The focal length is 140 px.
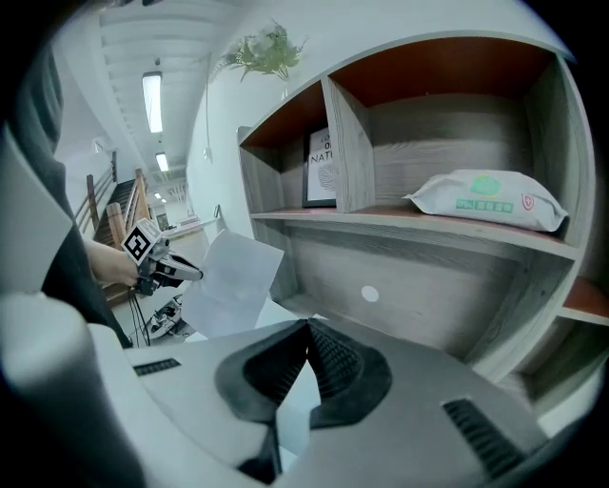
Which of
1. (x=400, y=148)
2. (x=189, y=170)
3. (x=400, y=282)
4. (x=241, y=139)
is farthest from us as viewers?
(x=189, y=170)

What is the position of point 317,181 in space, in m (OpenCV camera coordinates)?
(0.027, -0.152, 0.322)

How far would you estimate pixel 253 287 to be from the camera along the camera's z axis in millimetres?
325

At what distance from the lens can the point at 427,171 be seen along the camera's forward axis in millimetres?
190

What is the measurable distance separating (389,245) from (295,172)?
33.1 centimetres

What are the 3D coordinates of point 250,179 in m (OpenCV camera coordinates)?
(-0.166, -0.199, 0.393)

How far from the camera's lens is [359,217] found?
0.180 m

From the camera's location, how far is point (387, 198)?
259mm

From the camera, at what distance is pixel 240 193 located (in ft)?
2.478

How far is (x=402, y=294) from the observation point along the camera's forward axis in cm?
29.5

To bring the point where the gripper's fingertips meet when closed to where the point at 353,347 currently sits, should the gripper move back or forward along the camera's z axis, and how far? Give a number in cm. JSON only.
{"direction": "back", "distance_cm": 4.7}

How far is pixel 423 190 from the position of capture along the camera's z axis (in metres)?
0.136

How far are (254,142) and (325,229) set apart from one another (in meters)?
0.323

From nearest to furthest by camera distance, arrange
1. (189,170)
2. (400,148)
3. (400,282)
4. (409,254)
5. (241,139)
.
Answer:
(400,148)
(409,254)
(400,282)
(241,139)
(189,170)

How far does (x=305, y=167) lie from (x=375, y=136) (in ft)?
0.580

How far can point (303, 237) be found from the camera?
0.476 m

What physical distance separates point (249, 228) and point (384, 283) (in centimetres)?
72.4

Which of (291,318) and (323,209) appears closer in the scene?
(323,209)

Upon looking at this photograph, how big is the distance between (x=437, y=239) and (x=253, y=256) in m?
0.385

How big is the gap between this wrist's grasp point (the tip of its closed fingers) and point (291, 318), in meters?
0.383

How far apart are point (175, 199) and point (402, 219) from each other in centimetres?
629.0

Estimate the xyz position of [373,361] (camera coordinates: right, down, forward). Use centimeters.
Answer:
(2.8, 4.9, 4.8)

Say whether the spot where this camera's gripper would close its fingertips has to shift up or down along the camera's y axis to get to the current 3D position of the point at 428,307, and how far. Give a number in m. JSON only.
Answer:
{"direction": "down", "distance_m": 0.085}

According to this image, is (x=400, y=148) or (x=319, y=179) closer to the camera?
(x=400, y=148)

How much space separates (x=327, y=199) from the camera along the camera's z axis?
30.9 cm

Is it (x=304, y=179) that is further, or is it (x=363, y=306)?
(x=363, y=306)

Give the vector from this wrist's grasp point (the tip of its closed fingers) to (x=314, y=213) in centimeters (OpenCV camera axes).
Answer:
(2.2, -11.2, 14.3)
